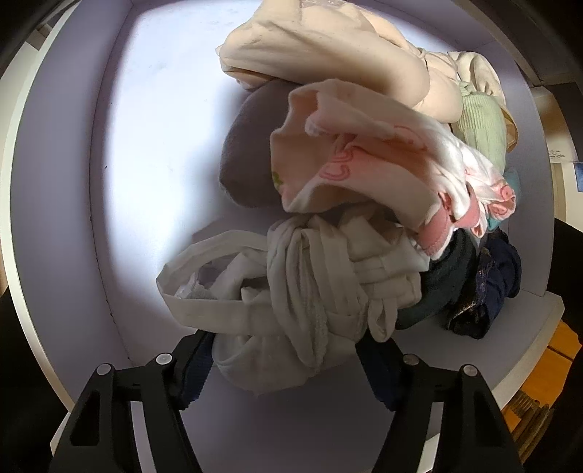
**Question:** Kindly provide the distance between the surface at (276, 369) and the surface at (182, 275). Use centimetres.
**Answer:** Approx. 6.2 centimetres.

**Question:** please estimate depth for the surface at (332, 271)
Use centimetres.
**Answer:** Approx. 7.9 centimetres.

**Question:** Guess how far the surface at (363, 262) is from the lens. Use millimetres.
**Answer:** Approx. 81 millimetres.

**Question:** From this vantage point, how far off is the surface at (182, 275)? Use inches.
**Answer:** Approx. 4.0 inches.

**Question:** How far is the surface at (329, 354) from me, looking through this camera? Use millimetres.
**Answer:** Approx. 87 millimetres.

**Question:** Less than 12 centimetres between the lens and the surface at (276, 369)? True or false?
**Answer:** True.

